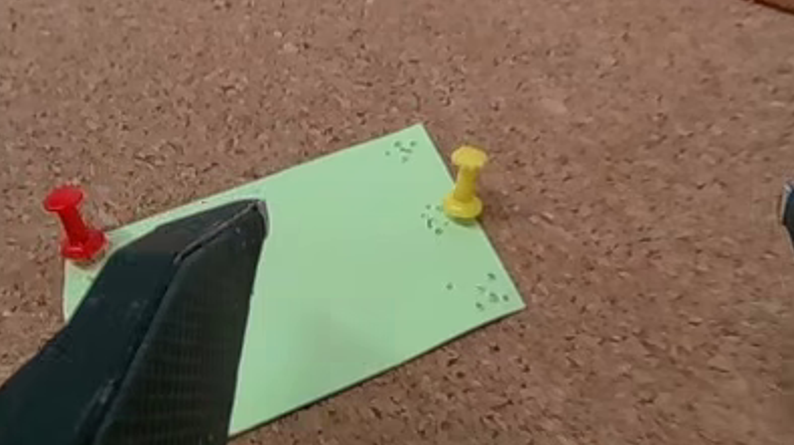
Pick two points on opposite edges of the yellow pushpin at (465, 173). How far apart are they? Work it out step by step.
Real span ≈ 1.5 cm
Endpoints: (462, 222), (468, 146)
Span in the image = √((468 − 462)² + (222 − 146)²) = 76 px
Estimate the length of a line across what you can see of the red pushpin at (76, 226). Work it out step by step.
Real span ≈ 1.5 cm
Endpoints: (61, 185), (90, 262)
Span in the image = √((90 − 61)² + (262 − 185)²) = 82 px
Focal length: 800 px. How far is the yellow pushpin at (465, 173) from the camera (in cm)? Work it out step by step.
Distance from the camera = focal length × real span / span in the image = 800 × 1.5 / 76 = 15.8 cm
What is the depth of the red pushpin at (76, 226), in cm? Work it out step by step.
Distance from the camera = focal length × real span / span in the image = 800 × 1.5 / 82 = 14.6 cm
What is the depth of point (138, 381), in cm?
6.6
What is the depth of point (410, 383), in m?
0.13
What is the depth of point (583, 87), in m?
0.18
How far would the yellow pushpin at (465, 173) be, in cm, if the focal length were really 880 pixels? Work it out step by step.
Distance from the camera = focal length × real span / span in the image = 880 × 1.5 / 76 = 17.4 cm
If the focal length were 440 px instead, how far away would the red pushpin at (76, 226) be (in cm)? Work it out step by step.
Distance from the camera = focal length × real span / span in the image = 440 × 1.5 / 82 = 8.0 cm
